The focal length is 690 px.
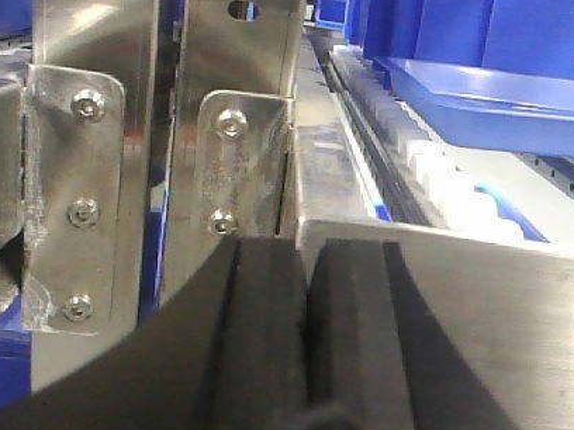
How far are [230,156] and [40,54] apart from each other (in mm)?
86

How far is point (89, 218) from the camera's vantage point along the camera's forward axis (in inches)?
11.31

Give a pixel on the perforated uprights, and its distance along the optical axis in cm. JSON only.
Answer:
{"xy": [99, 42], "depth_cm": 26.1}

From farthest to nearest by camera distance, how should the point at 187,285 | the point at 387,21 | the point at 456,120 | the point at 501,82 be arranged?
the point at 387,21 > the point at 501,82 > the point at 456,120 > the point at 187,285

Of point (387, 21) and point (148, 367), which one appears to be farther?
point (387, 21)

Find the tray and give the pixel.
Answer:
[564,106]

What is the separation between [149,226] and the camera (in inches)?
12.25

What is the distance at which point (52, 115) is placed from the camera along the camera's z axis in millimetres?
282

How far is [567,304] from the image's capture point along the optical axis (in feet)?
0.590

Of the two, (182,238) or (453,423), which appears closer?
(453,423)

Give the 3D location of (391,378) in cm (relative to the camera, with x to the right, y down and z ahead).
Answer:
(1.2, 1.8, 8.0)

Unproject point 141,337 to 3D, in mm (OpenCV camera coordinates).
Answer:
(-17, 14, 84)

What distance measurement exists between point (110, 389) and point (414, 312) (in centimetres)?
4.2

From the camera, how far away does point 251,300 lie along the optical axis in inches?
3.77

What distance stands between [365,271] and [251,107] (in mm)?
197

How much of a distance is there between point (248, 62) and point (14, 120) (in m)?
0.098

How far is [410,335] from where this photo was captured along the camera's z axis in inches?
3.54

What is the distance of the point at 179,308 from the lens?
0.092 meters

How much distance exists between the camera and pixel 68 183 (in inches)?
10.85
